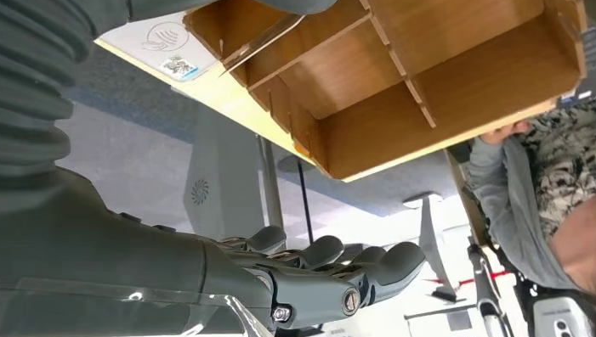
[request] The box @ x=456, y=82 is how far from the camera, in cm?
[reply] I'd estimate 27.1 centimeters.
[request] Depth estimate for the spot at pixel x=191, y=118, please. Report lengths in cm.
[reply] The camera is 181.5 centimeters from the spot at pixel x=191, y=118.
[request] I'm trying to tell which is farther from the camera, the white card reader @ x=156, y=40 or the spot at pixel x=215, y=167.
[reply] The spot at pixel x=215, y=167 is the more distant one.
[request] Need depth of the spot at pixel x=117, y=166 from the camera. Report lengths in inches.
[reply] Maybe 85.3 inches.
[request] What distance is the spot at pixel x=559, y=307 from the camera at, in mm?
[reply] About 1532 millimeters.
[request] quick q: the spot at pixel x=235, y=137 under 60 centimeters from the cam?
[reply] no
